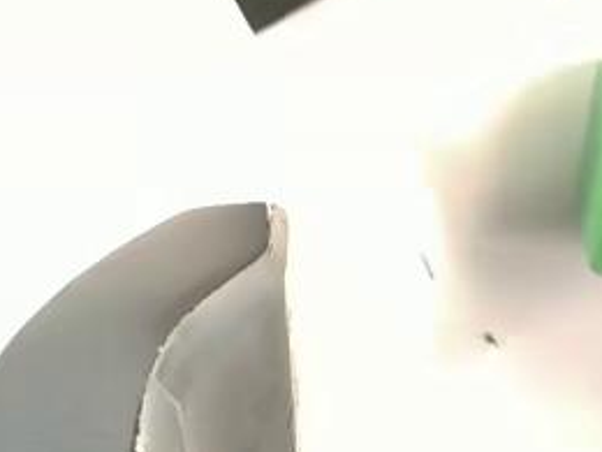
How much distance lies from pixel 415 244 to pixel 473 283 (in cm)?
2.0

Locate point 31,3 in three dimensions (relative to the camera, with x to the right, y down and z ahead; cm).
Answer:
(-7.3, -6.0, 24.7)

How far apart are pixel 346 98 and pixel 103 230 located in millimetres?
86

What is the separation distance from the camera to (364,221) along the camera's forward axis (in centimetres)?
25.6

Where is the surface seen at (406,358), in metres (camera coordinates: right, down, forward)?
(0.032, 0.040, 0.273)

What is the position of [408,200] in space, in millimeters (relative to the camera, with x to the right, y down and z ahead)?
(29, -7, 251)

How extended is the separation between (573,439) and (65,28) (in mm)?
191

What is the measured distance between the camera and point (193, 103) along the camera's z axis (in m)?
0.251

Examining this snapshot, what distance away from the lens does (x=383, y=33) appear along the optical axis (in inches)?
9.18

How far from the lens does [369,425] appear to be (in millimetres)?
287

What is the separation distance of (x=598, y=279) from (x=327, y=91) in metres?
0.091

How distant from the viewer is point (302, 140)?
250 mm

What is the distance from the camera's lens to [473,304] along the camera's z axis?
10.28 inches

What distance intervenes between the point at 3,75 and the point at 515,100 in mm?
141

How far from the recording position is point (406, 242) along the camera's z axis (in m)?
0.257

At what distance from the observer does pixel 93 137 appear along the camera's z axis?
10.27 inches

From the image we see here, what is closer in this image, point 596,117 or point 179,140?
point 596,117

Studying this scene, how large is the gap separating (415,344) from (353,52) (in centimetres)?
8.9

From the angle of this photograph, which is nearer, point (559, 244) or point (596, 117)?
point (596, 117)

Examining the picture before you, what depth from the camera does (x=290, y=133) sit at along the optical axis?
9.82 inches
